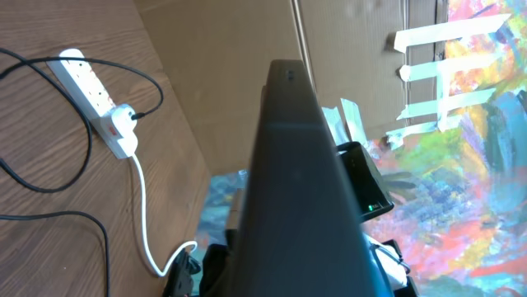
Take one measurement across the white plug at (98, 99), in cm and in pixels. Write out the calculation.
Physical span ≈ 18.6 cm
Edges: (69, 60), (135, 147)
Span in the image = √((135 - 69)² + (147 - 60)²) = 109 px
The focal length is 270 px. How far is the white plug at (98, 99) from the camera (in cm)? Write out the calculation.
Depth = focal length × physical span / span in the image = 270 × 18.6 / 109 = 46.1 cm
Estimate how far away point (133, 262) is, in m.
0.493
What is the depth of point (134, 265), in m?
0.493
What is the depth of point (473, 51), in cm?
83.5
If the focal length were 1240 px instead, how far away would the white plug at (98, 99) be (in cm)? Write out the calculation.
Depth = focal length × physical span / span in the image = 1240 × 18.6 / 109 = 211.6 cm
